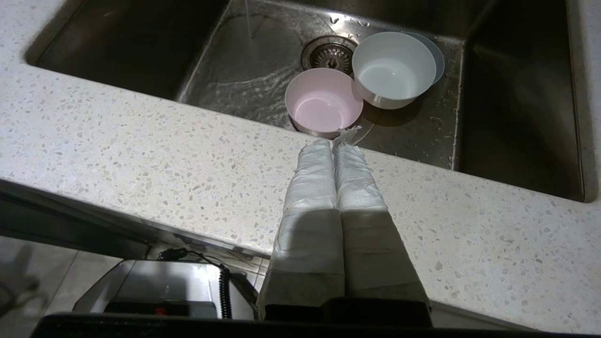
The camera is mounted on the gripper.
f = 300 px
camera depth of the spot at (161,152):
23 centimetres
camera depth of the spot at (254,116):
49 centimetres
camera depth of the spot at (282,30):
56 centimetres
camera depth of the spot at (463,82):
51 centimetres
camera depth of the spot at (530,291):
20 centimetres
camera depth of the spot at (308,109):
49 centimetres
